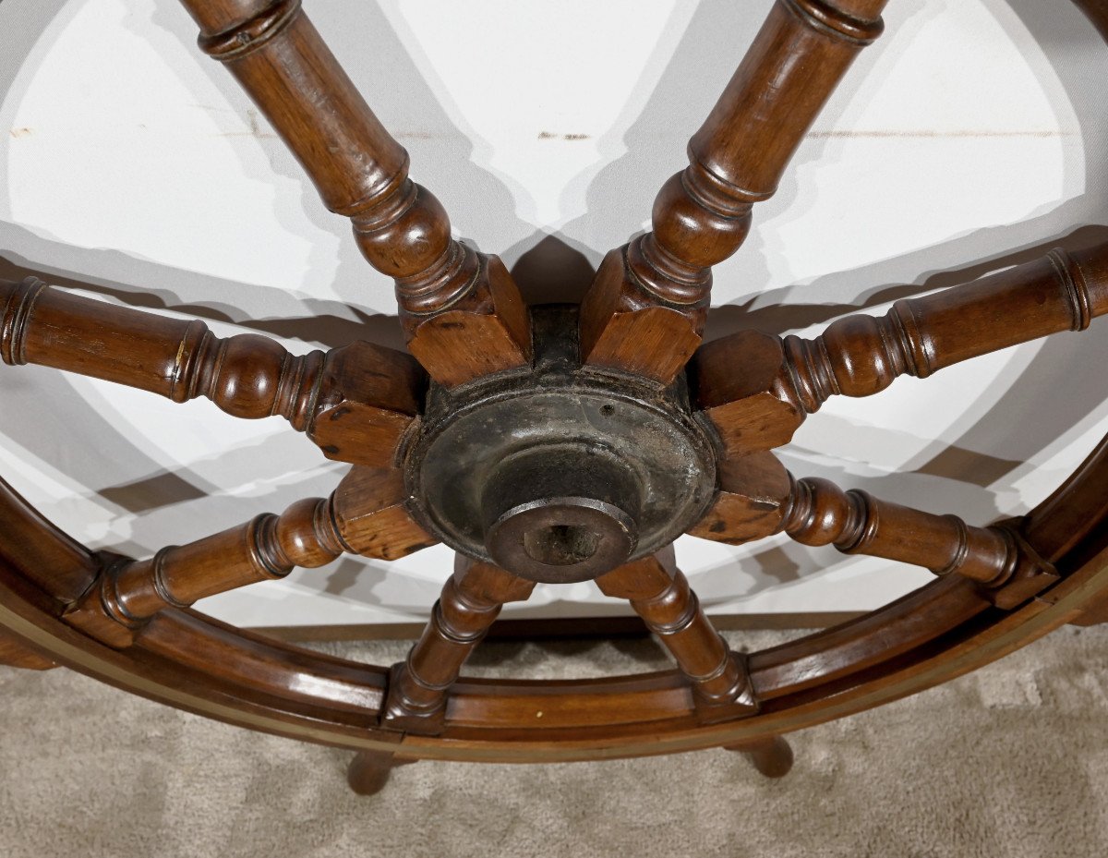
further back: the turned wooden spoke located at (x=250, y=554) or point (x=948, y=91) = the turned wooden spoke located at (x=250, y=554)
further back: point (x=79, y=211) or point (x=475, y=736) = point (x=475, y=736)
measured depth of the central axle hole = 0.96 meters
depth to point (x=633, y=408) = 0.93 meters
the turned wooden spoke located at (x=250, y=554)–point (x=948, y=91) distance = 0.54 meters
